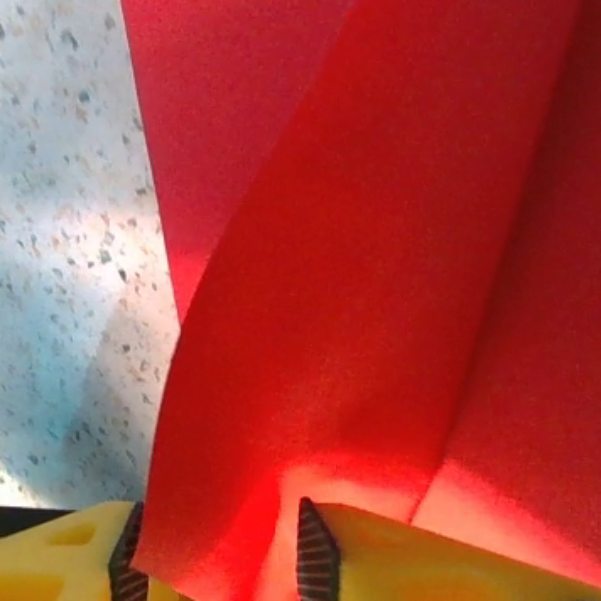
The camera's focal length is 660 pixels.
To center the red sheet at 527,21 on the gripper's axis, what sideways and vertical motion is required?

1.3 in to the right, 2.6 in up

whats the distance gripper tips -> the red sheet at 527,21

~3.0 in

